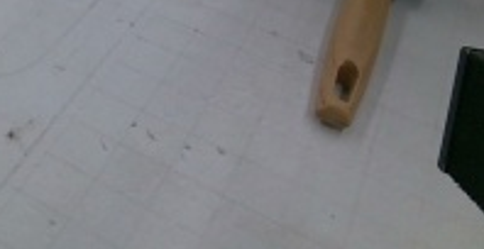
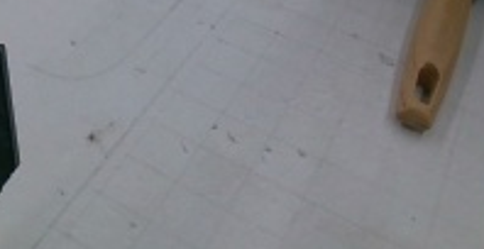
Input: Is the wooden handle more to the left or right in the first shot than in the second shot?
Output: left
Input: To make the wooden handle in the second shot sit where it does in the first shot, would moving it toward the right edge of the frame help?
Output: no
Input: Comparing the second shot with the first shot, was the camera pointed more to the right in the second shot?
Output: no
